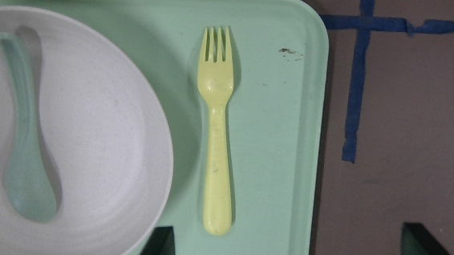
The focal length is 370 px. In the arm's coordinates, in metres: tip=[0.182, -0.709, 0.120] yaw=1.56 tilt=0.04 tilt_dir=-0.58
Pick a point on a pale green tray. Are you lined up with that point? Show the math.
Pale green tray: at (156, 24)
Going straight down, the gripper lands at: (279, 155)
Error right in the image ~ -0.085 m
Error up in the image ~ 0.097 m
Image right, in the arm's axes = (cos(yaw), sin(yaw)) = (cos(1.56), sin(1.56)) = (0.011, 1.000)
Image up, in the arm's axes = (-sin(yaw), cos(yaw)) = (-1.000, 0.011)
Move = error right * image right + error up * image up = -0.085 * (0.011, 1.000) + 0.097 * (-1.000, 0.011) = (-0.098, -0.084) m
Target = tip + move = (0.182, -0.709) + (-0.098, -0.084) = (0.084, -0.793) m
Distance to move = sqrt((-0.098)**2 + (-0.084)**2) = 0.129 m
Lined up (within 0.02 m)? 0.129 >= 0.02, so no
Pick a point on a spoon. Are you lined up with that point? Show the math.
Spoon: at (30, 194)
Going straight down, the gripper lands at: (279, 155)
Error right in the image ~ -0.192 m
Error up in the image ~ -0.028 m
Image right, in the arm's axes = (cos(yaw), sin(yaw)) = (cos(1.56), sin(1.56)) = (0.011, 1.000)
Image up, in the arm's axes = (-sin(yaw), cos(yaw)) = (-1.000, 0.011)
Move = error right * image right + error up * image up = -0.192 * (0.011, 1.000) + (-0.028) * (-1.000, 0.011) = (0.026, -0.192) m
Target = tip + move = (0.182, -0.709) + (0.026, -0.192) = (0.208, -0.901) m
Distance to move = sqrt(0.026**2 + (-0.192)**2) = 0.194 m
Lined up (within 0.02 m)? 0.194 >= 0.02, so no
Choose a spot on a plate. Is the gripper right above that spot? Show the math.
Plate: at (106, 134)
Going straight down, the gripper lands at: (279, 155)
Error right in the image ~ -0.128 m
Error up in the image ~ 0.019 m
Image right, in the arm's axes = (cos(yaw), sin(yaw)) = (cos(1.56), sin(1.56)) = (0.011, 1.000)
Image up, in the arm's axes = (-sin(yaw), cos(yaw)) = (-1.000, 0.011)
Move = error right * image right + error up * image up = -0.128 * (0.011, 1.000) + 0.019 * (-1.000, 0.011) = (-0.020, -0.128) m
Target = tip + move = (0.182, -0.709) + (-0.020, -0.128) = (0.162, -0.837) m
Distance to move = sqrt((-0.020)**2 + (-0.128)**2) = 0.130 m
Lined up (within 0.02 m)? 0.130 >= 0.02, so no
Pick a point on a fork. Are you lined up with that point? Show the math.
Fork: at (214, 64)
Going straight down, the gripper lands at: (279, 155)
Error right in the image ~ -0.045 m
Error up in the image ~ 0.069 m
Image right, in the arm's axes = (cos(yaw), sin(yaw)) = (cos(1.56), sin(1.56)) = (0.011, 1.000)
Image up, in the arm's axes = (-sin(yaw), cos(yaw)) = (-1.000, 0.011)
Move = error right * image right + error up * image up = -0.045 * (0.011, 1.000) + 0.069 * (-1.000, 0.011) = (-0.069, -0.044) m
Target = tip + move = (0.182, -0.709) + (-0.069, -0.044) = (0.113, -0.753) m
Distance to move = sqrt((-0.069)**2 + (-0.044)**2) = 0.082 m
Lined up (within 0.02 m)? 0.082 >= 0.02, so no
